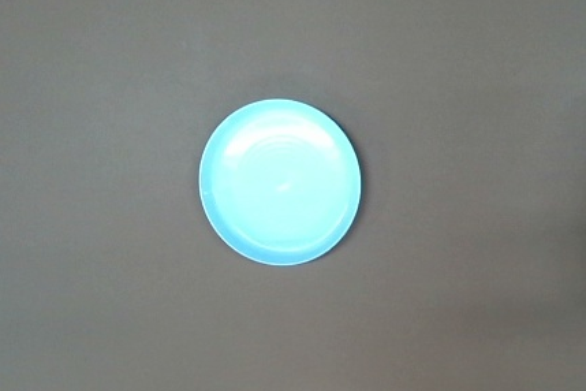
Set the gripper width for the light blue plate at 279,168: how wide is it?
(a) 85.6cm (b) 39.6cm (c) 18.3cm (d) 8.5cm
c
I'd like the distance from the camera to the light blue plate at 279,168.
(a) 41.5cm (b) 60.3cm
b
